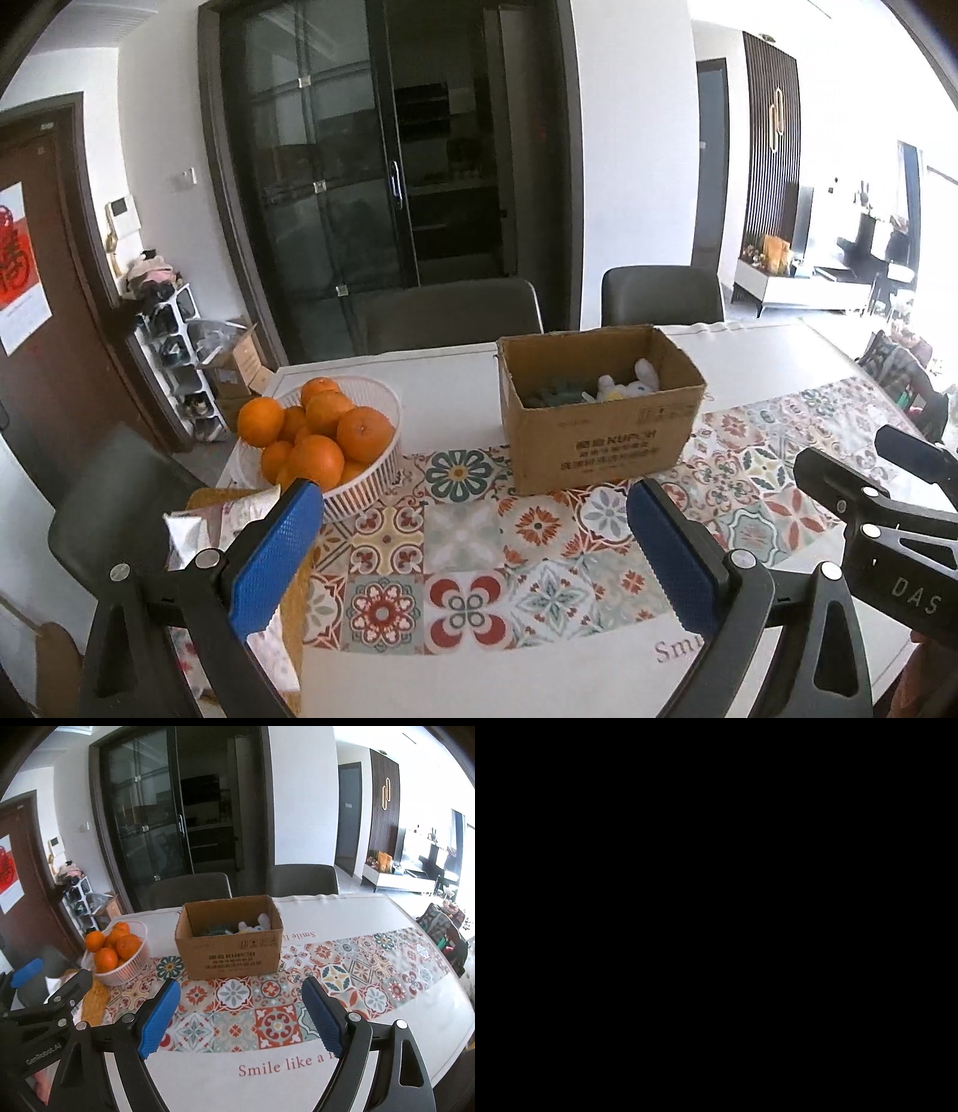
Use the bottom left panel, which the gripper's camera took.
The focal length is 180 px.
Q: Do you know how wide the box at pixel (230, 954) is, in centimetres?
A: ~22.7cm
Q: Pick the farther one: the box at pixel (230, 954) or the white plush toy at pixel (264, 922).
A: The white plush toy
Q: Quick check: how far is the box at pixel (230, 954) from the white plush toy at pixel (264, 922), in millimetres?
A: ~142mm
